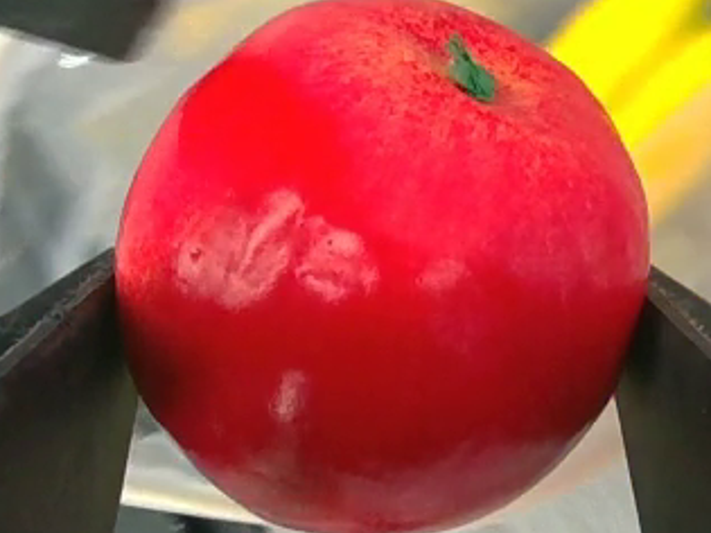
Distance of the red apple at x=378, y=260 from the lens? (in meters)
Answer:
roughly 0.100m
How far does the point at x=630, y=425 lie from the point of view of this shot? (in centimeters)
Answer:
roughly 13.1cm
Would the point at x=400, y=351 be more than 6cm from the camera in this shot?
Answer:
yes
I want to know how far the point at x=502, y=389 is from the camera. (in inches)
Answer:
roughly 4.1in
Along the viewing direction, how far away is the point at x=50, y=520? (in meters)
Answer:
roughly 0.105m
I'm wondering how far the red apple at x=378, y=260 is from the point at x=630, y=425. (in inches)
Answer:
roughly 2.1in
